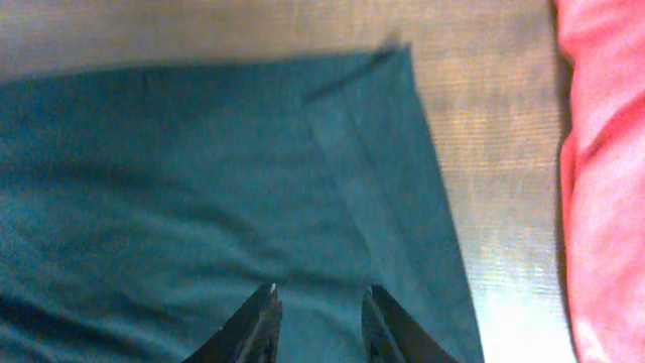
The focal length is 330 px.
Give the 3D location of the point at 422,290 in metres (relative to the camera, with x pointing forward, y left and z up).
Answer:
(0.198, -0.063, -0.067)

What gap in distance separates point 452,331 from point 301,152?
0.142m

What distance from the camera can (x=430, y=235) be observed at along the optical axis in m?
0.196

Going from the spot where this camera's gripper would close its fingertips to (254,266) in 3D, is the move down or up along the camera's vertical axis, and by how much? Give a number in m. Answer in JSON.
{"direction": "down", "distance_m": 0.023}

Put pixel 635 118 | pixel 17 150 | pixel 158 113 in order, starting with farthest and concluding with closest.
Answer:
pixel 17 150
pixel 158 113
pixel 635 118

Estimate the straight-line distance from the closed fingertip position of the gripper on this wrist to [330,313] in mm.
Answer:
127

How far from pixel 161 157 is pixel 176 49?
3.00 inches

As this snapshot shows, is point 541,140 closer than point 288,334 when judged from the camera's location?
Yes

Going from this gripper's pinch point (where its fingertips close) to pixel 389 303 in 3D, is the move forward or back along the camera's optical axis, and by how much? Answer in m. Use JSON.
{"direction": "back", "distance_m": 0.017}

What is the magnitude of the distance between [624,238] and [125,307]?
318 mm

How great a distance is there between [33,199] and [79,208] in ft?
0.144

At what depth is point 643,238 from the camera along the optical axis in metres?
0.163

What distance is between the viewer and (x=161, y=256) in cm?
23.5

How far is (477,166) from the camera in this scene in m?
0.189

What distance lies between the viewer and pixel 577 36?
0.167m

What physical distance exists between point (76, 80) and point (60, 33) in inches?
1.48

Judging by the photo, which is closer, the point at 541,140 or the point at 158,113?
the point at 541,140

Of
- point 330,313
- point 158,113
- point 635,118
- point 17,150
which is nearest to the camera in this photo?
point 635,118

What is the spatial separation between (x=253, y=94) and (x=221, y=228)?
0.306 feet

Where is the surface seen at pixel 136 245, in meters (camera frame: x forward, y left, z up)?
(0.239, 0.135, -0.048)

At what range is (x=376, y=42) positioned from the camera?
0.198m

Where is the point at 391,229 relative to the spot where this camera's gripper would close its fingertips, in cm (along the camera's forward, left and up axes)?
(10.6, -4.4, 0.5)

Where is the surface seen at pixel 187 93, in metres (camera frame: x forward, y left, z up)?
(0.226, 0.091, 0.061)

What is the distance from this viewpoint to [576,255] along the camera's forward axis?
17.1 centimetres

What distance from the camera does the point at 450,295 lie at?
195 mm

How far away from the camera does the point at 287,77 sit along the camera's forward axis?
21.1 cm
